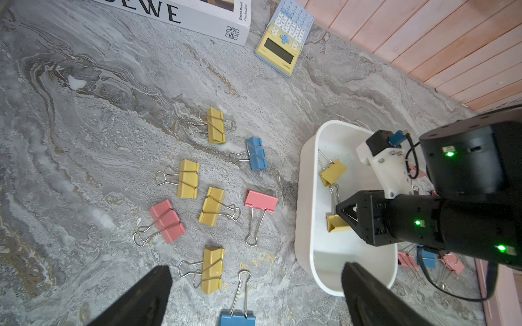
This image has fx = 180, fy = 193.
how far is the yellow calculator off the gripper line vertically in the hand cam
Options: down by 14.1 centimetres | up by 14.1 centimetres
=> up by 14.1 centimetres
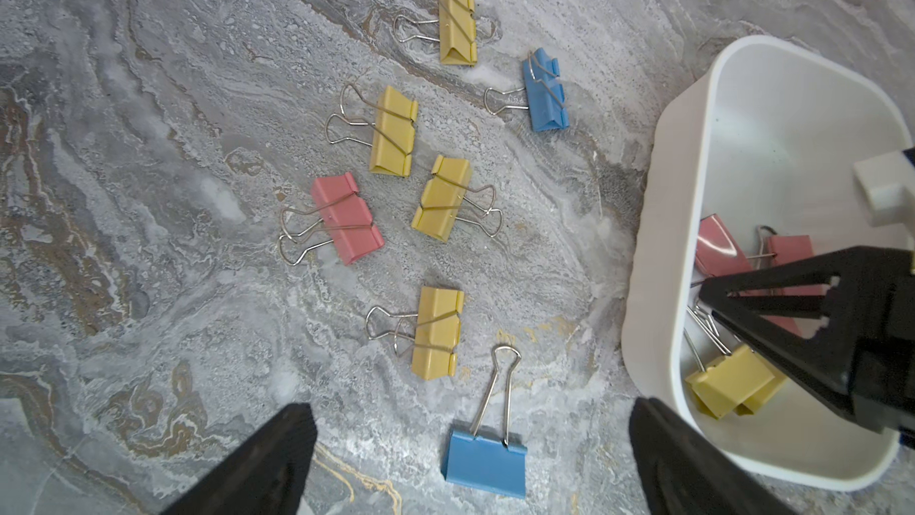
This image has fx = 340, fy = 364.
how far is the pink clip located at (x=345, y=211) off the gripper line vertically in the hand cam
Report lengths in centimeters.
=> Up by 0.1 centimetres
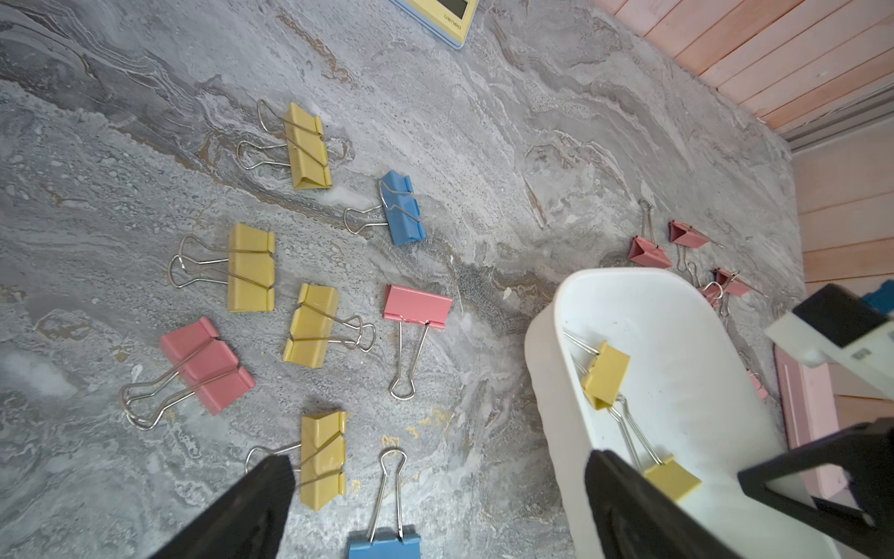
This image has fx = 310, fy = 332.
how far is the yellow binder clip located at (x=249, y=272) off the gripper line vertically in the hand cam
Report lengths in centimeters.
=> Up by 0.7 centimetres
